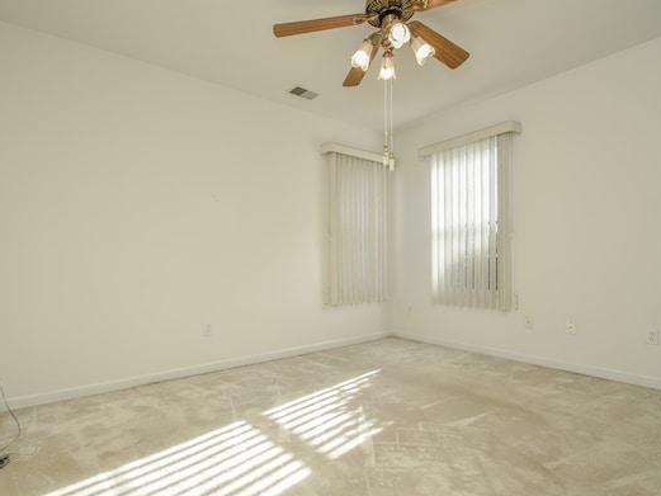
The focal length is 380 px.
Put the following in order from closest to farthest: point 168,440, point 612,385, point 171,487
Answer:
point 171,487 < point 168,440 < point 612,385

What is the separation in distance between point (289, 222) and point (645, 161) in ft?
10.1

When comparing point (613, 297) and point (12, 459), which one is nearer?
point (12, 459)

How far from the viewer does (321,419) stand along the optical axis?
2.33m

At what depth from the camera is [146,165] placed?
121 inches

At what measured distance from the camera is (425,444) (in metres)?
1.99

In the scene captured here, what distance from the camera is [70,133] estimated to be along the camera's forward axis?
2741 millimetres

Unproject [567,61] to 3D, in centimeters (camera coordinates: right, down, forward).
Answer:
(198, -156, 322)

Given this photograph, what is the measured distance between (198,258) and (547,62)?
3.43m

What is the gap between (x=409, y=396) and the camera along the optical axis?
2721mm

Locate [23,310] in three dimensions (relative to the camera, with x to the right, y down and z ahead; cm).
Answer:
(-210, 43, 254)

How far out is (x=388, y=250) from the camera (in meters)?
4.96

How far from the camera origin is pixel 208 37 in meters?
2.79

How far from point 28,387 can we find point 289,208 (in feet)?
8.51

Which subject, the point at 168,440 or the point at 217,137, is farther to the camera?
the point at 217,137

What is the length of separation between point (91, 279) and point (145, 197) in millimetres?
758

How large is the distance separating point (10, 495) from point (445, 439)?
203 centimetres

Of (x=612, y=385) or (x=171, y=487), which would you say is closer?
(x=171, y=487)

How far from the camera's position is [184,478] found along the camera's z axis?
1692mm

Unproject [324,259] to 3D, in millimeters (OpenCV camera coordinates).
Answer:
(-78, 132, 4288)

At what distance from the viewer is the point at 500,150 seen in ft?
12.4

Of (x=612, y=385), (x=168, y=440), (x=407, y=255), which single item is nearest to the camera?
(x=168, y=440)

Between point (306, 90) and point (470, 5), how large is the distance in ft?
5.41
